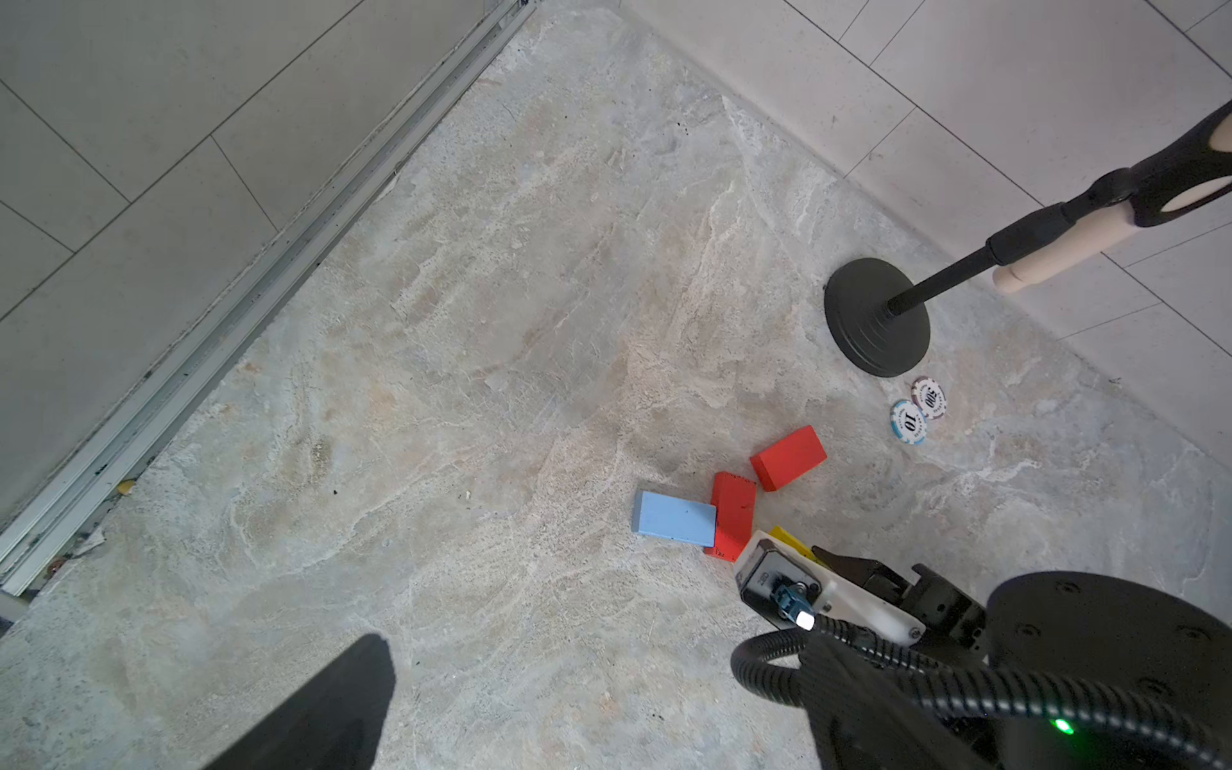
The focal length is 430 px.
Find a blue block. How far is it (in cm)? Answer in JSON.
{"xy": [665, 517], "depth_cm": 30.4}
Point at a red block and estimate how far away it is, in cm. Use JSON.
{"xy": [797, 453], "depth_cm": 34.6}
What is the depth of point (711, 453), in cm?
34.0
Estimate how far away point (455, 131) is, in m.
0.351
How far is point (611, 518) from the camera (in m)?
0.309
